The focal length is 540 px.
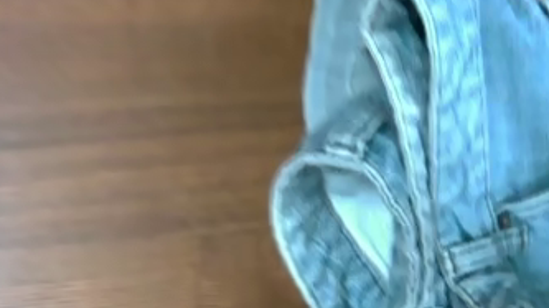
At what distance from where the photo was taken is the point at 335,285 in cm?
21.1

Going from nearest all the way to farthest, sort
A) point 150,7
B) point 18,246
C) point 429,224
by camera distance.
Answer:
point 429,224
point 18,246
point 150,7

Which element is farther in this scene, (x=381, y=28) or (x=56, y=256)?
(x=56, y=256)

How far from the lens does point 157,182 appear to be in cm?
24.9

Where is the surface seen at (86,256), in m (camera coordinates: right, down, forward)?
(-0.080, 0.045, 0.238)

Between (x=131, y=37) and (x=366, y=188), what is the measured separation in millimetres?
131

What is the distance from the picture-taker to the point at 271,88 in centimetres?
26.7

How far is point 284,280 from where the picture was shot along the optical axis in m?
0.25

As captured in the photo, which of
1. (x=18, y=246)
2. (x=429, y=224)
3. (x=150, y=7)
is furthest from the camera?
(x=150, y=7)

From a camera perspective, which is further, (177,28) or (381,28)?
(177,28)

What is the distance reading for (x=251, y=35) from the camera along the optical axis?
0.27 metres

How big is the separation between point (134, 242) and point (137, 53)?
0.09m

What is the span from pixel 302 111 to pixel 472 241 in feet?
0.35

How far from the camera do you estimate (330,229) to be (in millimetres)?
215

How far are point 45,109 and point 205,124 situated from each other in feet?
0.22

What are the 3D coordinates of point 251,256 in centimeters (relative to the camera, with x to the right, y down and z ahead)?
(-1.0, 4.8, 25.1)

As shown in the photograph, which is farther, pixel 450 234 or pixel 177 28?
pixel 177 28

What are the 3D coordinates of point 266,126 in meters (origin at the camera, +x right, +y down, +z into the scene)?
(-0.003, -0.013, 0.263)

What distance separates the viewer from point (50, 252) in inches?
9.26

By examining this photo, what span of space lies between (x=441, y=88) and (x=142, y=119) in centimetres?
13.4

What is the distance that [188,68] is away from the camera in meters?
0.26

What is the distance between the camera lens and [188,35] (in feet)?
0.86

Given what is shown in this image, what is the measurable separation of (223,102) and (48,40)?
0.08 m
